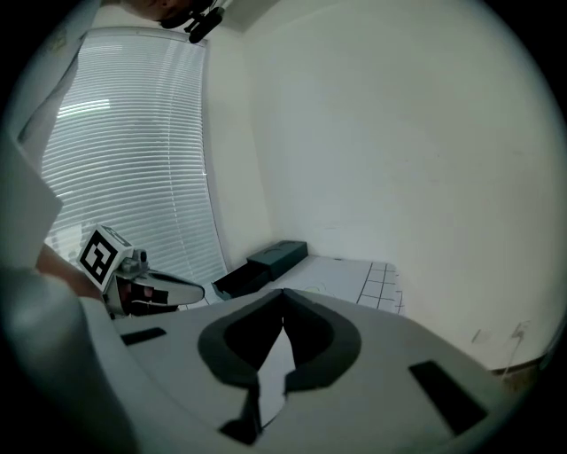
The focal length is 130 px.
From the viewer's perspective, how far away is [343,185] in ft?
1.467

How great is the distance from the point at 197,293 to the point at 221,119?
0.796m

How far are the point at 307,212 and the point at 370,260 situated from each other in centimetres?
31.5

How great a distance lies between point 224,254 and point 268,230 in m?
0.283

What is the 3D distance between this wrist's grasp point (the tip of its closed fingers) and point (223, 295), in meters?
0.349

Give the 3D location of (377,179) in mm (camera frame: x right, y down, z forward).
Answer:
(297, -146, 365)

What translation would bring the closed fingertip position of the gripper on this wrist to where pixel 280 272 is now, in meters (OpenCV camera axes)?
(-0.008, 0.122, 0.372)

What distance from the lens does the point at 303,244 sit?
592 millimetres

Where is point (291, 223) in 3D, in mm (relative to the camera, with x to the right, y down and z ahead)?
(36, -11, 649)

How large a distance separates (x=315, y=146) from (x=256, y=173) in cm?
36.8

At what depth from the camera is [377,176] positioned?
1.189ft

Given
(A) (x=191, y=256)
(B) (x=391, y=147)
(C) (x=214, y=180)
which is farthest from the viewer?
(C) (x=214, y=180)

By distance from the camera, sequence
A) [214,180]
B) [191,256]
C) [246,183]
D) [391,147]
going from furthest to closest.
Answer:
[246,183] → [214,180] → [191,256] → [391,147]

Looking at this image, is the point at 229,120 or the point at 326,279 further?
the point at 229,120

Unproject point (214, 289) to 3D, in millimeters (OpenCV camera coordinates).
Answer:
(-238, 219, 402)

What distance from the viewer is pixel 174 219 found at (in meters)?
0.446

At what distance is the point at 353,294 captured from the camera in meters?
0.306

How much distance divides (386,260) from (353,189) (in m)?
0.274

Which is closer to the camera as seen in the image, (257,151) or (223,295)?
(223,295)

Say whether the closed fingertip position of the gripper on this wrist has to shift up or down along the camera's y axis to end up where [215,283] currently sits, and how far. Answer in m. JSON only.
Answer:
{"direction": "down", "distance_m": 0.144}

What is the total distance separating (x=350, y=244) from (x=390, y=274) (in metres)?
0.178

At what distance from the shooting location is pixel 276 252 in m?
0.546

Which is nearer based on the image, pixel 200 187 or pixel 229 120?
pixel 200 187

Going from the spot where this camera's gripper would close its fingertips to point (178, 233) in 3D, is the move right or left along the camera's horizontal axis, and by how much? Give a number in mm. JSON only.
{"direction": "left", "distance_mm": 420}

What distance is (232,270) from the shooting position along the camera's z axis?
0.598 m

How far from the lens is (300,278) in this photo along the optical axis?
43.9 centimetres

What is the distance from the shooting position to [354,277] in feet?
1.220
